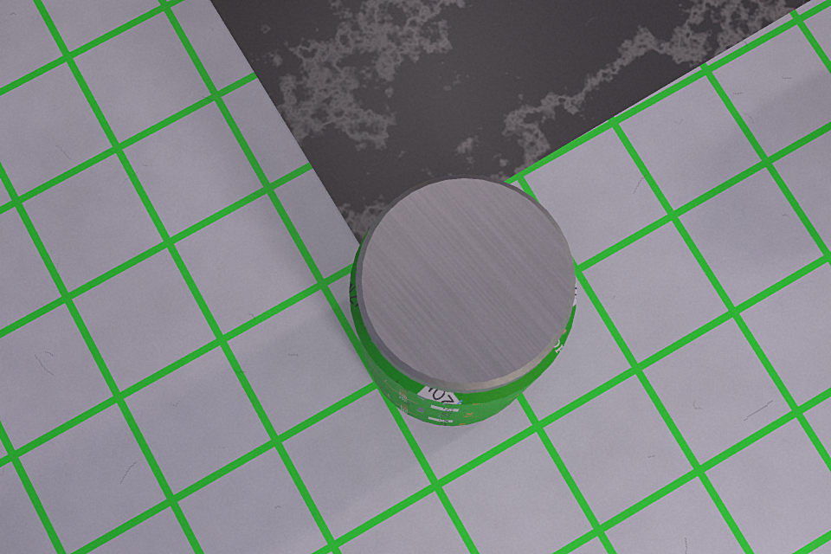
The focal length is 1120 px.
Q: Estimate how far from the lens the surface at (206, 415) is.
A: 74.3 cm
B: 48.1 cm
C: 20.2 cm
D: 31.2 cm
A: B
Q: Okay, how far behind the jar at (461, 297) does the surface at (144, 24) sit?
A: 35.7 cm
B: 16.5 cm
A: B
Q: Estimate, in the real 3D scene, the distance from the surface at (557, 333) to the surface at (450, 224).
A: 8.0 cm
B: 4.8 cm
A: B
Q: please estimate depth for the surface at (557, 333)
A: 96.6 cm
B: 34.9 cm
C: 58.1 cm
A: B
